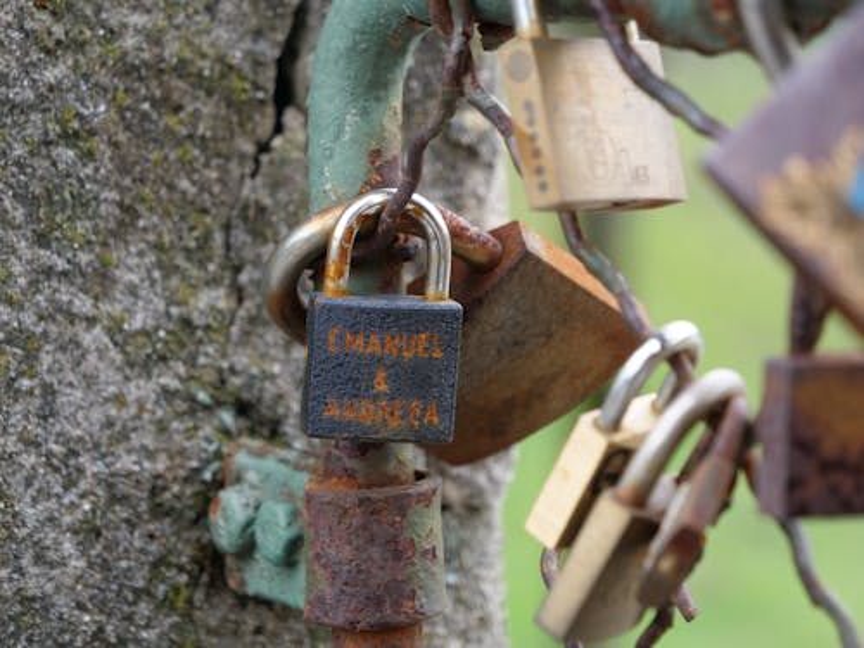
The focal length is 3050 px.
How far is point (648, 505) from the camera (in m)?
0.710
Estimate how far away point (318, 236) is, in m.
0.813
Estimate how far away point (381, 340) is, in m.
0.784
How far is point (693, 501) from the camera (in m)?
0.685
